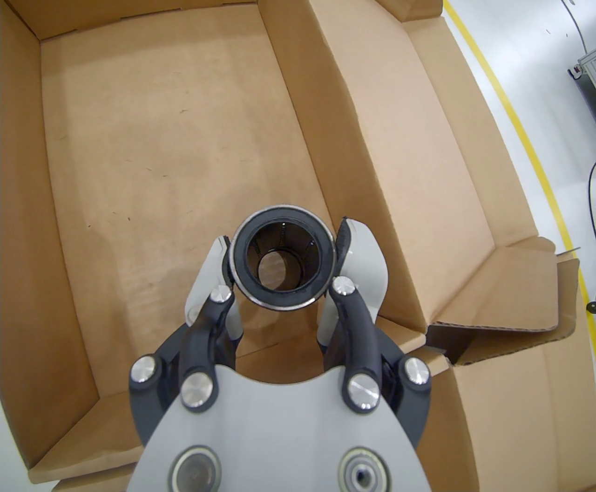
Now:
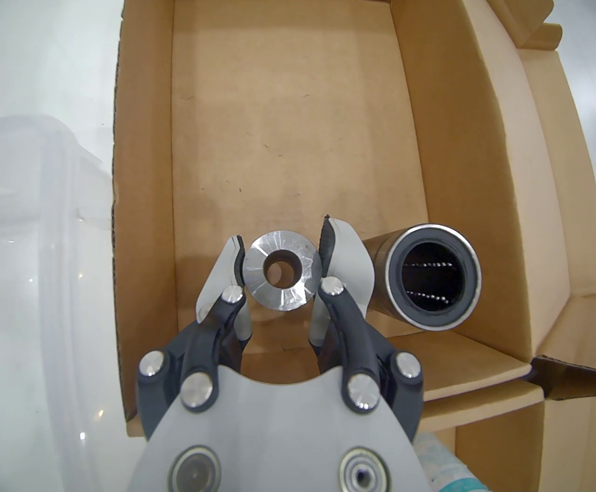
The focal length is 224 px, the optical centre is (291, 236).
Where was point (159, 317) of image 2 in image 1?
[58, 365]
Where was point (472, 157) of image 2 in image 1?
[341, 142]
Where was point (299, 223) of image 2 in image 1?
[196, 240]
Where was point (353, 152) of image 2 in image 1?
[240, 158]
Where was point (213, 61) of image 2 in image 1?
[82, 96]
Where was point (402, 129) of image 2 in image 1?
[287, 126]
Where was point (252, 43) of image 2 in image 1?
[120, 70]
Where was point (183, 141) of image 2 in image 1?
[62, 182]
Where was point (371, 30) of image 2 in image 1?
[241, 35]
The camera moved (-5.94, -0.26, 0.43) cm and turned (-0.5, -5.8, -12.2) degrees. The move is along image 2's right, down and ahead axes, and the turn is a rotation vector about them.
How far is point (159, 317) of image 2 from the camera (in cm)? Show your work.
In image 1: (58, 365)
Lens distortion: too large to triangulate
Depth by eye: about 13.1 cm
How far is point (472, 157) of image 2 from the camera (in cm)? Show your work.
In image 1: (341, 142)
Lens distortion: too large to triangulate
Depth by eye: about 14.1 cm
